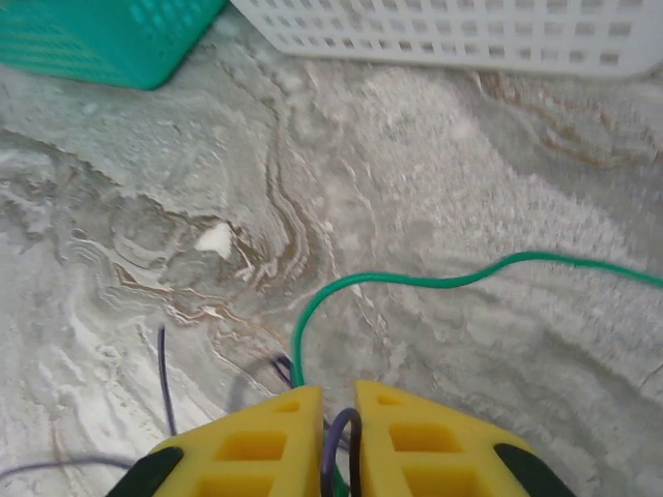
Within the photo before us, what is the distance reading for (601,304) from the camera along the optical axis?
13.5 centimetres

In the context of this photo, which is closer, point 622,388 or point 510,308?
point 622,388

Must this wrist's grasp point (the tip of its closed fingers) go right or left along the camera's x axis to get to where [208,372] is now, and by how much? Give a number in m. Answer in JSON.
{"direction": "left", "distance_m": 0.052}

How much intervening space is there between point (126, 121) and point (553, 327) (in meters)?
0.274

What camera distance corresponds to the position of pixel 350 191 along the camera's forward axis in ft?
0.615

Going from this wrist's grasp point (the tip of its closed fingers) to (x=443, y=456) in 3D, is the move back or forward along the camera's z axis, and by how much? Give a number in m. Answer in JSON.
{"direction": "back", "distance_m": 0.033}

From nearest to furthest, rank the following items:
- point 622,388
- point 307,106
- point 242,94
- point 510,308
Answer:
point 622,388
point 510,308
point 307,106
point 242,94

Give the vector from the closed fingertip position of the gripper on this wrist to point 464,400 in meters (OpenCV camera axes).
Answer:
(0.043, 0.015, 0.041)

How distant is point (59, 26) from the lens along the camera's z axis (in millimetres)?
214

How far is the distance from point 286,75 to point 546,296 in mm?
186

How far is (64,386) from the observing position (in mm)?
185

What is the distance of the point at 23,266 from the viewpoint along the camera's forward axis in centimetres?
23.2

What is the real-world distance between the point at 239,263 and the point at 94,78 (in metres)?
0.206

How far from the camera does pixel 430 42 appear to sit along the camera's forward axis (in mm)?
181

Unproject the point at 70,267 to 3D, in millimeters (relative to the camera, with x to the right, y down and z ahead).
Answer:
(-144, 10, 220)

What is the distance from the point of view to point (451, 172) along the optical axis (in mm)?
176

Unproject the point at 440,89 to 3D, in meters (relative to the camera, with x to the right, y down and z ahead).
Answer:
(0.053, -0.079, 0.199)

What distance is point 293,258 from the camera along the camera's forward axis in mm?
180

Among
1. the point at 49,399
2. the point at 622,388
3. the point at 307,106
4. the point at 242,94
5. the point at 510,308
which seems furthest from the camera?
the point at 242,94

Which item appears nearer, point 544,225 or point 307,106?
point 544,225

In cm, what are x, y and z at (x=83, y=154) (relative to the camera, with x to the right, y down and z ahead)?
(-16.5, -6.2, 26.5)

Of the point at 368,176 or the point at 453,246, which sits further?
the point at 368,176

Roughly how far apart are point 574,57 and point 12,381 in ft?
0.957

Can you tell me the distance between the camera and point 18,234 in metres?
0.248

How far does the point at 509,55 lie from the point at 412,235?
8.9 centimetres

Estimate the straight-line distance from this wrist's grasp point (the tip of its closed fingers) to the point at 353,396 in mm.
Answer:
55

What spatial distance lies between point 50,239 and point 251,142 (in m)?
0.133
